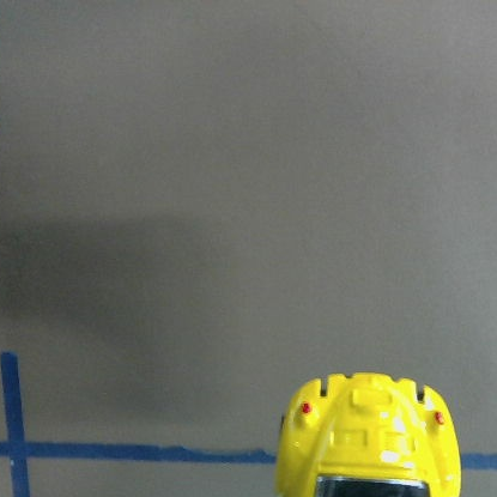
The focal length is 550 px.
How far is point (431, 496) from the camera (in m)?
0.140
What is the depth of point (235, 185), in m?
0.286
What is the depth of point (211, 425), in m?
0.309
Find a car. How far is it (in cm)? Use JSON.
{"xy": [373, 443], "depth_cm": 14.4}
